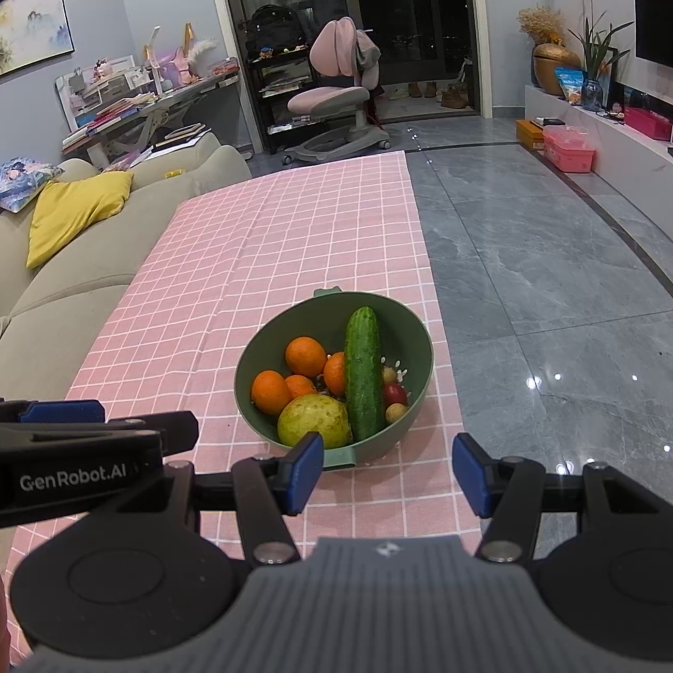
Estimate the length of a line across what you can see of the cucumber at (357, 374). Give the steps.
Real span ≈ 3.6 cm
Opposite edges: (344, 375), (381, 373)
Apparent span = √((381 - 344)² + (375 - 373)²) = 37 px
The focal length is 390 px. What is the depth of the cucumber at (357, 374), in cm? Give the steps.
Depth = focal length × real span / apparent span = 390 × 3.6 / 37 = 37.9 cm
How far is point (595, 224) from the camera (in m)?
1.348
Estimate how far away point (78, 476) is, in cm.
7.0
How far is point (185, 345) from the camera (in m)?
0.530
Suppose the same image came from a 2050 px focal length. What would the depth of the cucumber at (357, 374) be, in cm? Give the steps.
Depth = focal length × real span / apparent span = 2050 × 3.6 / 37 = 199.5 cm
